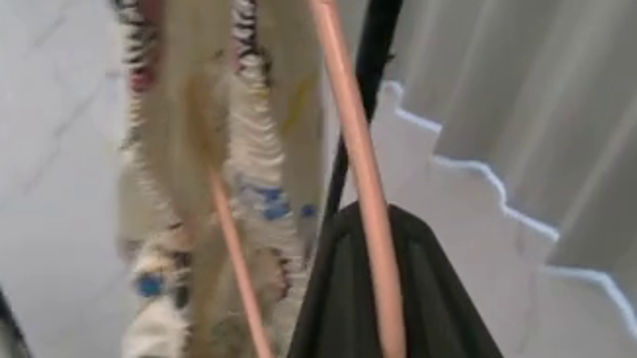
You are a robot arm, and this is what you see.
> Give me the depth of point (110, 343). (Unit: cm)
I'd estimate 113.3 centimeters.
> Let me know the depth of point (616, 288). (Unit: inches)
It's 55.3 inches away.
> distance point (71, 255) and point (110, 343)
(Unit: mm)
approx 226 millimeters
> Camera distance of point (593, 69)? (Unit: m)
Maybe 1.294 meters.
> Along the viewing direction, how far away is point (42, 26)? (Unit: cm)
181.7 centimeters from the camera.
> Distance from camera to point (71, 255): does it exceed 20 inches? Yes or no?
Yes.
